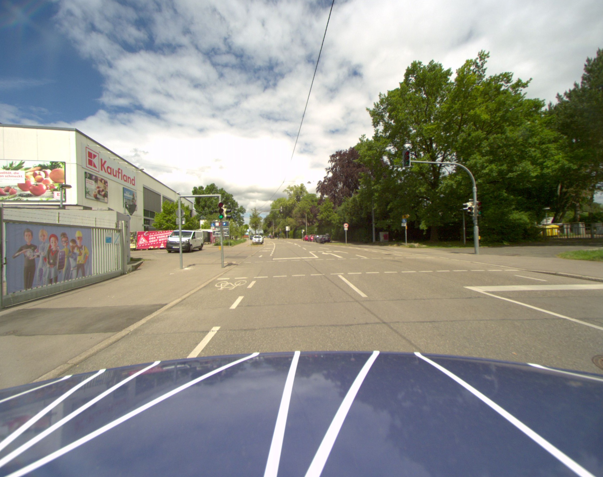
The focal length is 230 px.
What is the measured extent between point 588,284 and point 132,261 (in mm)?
19684

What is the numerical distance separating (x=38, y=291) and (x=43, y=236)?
148 centimetres

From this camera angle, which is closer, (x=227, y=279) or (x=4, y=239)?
(x=4, y=239)

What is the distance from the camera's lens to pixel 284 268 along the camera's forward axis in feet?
37.4

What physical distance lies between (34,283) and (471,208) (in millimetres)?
19794

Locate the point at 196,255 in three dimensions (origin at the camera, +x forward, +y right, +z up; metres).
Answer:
(18.61, -8.41, -1.31)

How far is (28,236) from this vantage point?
5.88 meters

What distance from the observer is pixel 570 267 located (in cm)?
950

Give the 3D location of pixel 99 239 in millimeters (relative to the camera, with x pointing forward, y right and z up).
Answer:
(8677, -7633, -21)

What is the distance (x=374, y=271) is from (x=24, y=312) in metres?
10.7

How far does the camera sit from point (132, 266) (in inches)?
469

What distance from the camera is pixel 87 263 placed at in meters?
8.02

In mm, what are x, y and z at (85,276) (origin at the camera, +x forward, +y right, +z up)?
(7830, -7348, -1280)

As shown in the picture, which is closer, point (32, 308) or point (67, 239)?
point (32, 308)

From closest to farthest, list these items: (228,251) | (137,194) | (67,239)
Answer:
(67,239), (228,251), (137,194)

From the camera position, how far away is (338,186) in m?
45.7

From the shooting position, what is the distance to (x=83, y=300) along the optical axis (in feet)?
21.1

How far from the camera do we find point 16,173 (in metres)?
19.9

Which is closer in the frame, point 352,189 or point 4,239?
point 4,239

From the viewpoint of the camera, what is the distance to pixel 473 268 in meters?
10.5

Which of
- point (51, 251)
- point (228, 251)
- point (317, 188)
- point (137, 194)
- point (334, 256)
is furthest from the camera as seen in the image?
point (317, 188)

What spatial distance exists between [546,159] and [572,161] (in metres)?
2.55

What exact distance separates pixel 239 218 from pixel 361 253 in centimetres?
5915
